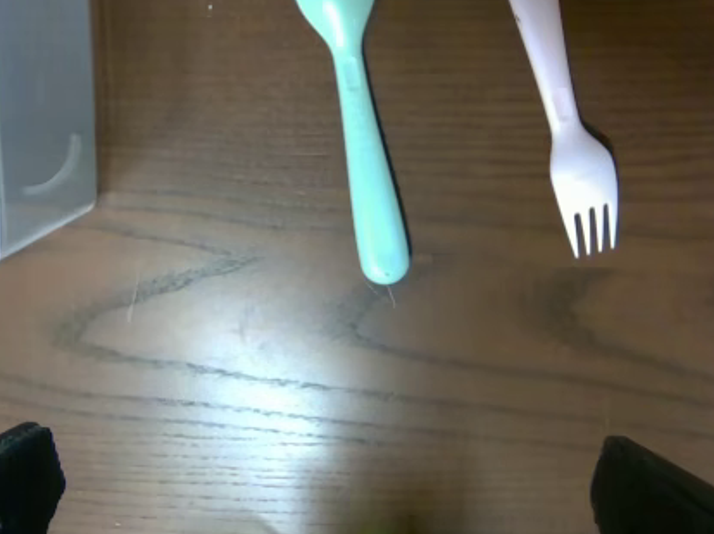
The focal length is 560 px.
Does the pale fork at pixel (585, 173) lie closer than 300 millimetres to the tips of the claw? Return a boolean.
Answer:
True
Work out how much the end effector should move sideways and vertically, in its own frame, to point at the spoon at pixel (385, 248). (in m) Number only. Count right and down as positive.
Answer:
[0.029, 0.024]
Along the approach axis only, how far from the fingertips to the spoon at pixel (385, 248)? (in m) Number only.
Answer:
0.161
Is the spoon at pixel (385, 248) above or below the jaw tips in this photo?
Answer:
Above
